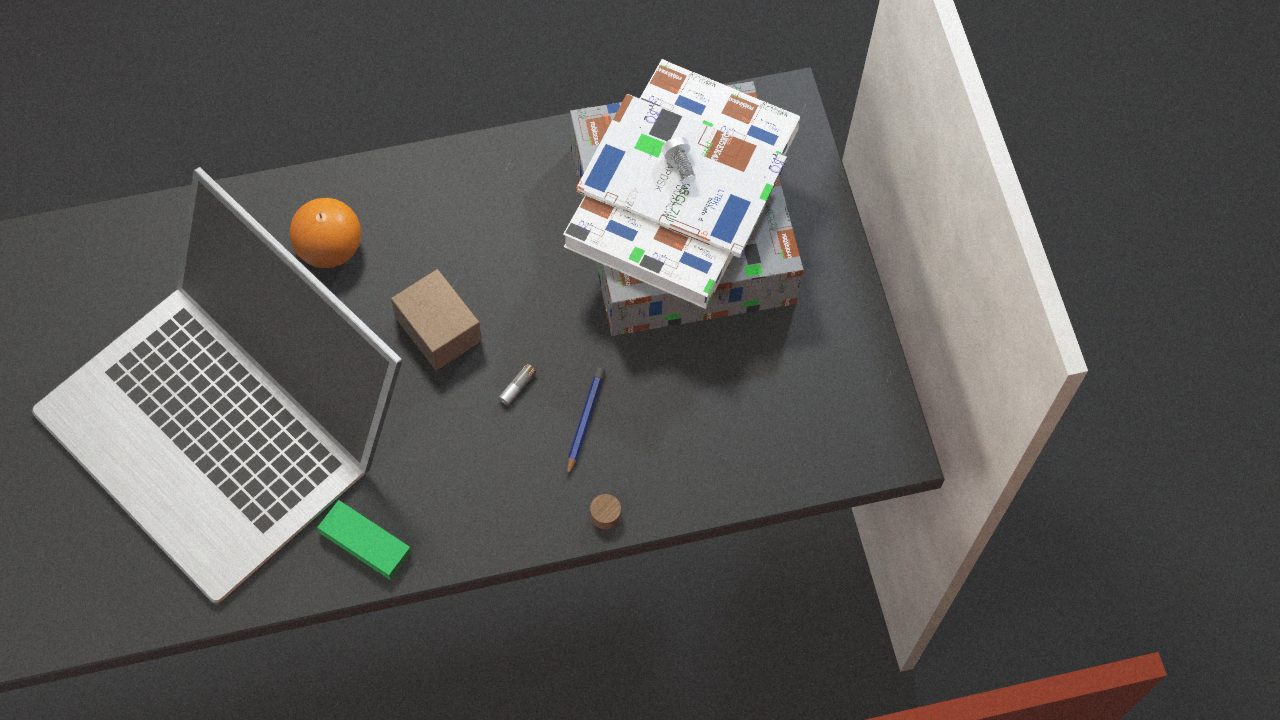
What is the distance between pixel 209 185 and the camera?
1938 mm

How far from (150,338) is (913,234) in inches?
35.00

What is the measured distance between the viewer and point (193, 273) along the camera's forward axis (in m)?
2.042

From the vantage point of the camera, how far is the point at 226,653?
2.764 meters

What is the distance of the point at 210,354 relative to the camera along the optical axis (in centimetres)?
205.0

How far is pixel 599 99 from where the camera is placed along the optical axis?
125.02 inches

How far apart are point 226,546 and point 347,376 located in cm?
22.4

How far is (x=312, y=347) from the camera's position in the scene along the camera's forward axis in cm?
194.9

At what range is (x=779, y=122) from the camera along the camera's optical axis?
6.792 feet

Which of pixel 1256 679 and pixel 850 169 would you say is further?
pixel 1256 679

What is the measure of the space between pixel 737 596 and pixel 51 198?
51.31 inches

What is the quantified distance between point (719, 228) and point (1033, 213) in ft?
4.074

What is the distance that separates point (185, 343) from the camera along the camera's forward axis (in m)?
2.055

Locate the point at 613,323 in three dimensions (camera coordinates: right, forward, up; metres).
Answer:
(-0.029, 2.054, 0.040)

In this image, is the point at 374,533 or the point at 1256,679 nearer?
the point at 374,533

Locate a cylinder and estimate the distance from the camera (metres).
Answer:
[605, 511], 1.976 metres

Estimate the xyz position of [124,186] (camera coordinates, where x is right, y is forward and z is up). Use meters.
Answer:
(-0.852, 3.086, 0.287)

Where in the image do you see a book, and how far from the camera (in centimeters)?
(659, 185), 202.3 centimeters

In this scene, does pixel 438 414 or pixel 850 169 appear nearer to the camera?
pixel 438 414
